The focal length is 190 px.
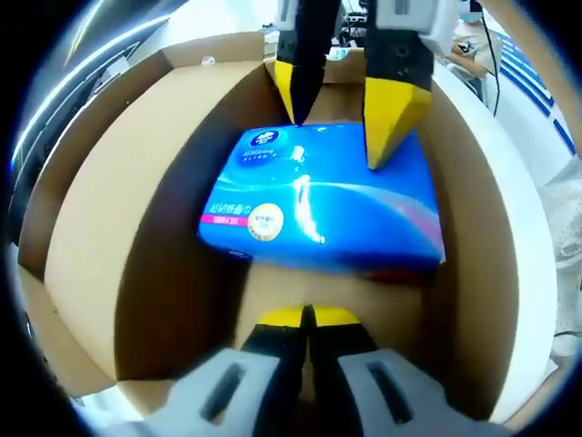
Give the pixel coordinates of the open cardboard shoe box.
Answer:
(119, 228)

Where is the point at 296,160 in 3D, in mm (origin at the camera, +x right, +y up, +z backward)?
(-4, 34, -105)

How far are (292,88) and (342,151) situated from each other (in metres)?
0.051

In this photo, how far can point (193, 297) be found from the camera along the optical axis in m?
0.101

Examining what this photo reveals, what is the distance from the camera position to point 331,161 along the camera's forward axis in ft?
0.330

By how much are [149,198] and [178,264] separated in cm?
4.2

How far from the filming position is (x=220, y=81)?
0.128 meters

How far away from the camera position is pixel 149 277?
72 mm

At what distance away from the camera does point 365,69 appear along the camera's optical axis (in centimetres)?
14.2

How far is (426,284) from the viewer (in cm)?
10.3

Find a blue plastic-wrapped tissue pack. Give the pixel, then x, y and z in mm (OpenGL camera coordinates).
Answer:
(318, 196), at (7, 12, -92)

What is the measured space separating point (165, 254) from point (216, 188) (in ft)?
0.170

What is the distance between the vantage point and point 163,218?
3.23 inches

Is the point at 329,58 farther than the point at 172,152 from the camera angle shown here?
Yes

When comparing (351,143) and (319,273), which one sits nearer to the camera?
(351,143)

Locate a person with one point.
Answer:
[468,36]

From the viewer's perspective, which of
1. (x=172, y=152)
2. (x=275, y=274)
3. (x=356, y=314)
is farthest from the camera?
(x=275, y=274)

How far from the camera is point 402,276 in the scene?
99 mm

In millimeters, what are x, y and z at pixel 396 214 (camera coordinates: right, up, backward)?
(42, 3, -81)

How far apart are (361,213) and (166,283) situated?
0.110 metres
